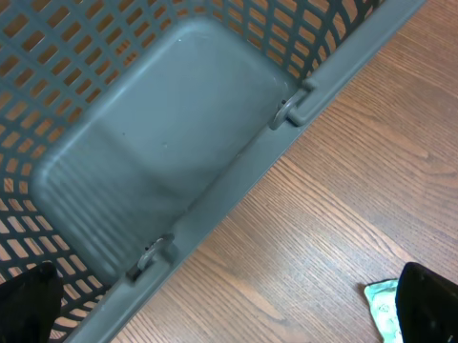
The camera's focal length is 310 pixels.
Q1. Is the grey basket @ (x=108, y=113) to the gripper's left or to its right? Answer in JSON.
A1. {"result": "left"}

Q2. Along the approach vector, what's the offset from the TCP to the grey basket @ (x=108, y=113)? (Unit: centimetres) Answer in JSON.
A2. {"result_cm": 37.0}

